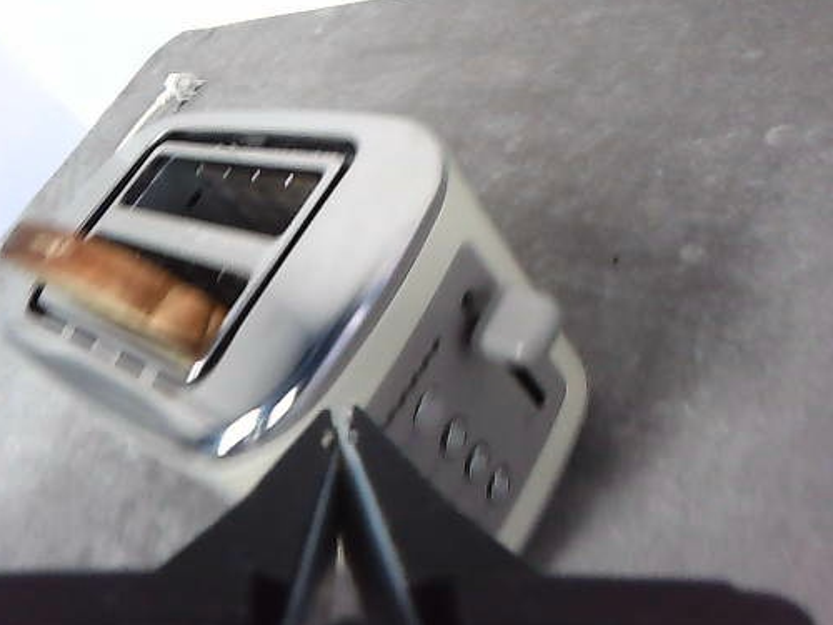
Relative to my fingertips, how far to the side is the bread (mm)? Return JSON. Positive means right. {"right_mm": -84}
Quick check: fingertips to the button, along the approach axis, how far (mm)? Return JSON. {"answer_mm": 130}
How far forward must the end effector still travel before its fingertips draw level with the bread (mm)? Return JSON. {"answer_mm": 160}
